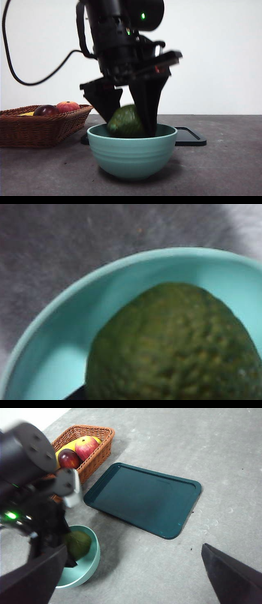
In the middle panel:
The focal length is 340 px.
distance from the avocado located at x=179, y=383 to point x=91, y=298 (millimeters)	63
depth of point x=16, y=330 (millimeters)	167
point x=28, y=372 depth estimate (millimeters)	126
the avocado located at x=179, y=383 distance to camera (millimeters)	75
